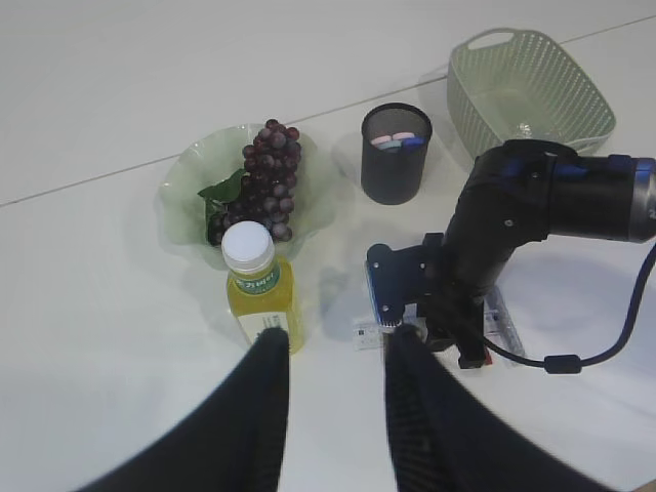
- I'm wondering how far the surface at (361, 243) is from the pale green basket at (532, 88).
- 35.4 cm
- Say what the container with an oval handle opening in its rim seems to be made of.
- Plastic
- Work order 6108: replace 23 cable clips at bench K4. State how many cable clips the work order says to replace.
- 23 cable clips
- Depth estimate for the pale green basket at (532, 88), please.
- 73.6 cm
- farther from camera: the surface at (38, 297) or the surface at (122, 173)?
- The surface at (122, 173)
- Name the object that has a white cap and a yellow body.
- It is a bottle.
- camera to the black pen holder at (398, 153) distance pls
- 56.9 cm
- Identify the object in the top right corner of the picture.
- It is a pale green basket with a handle.
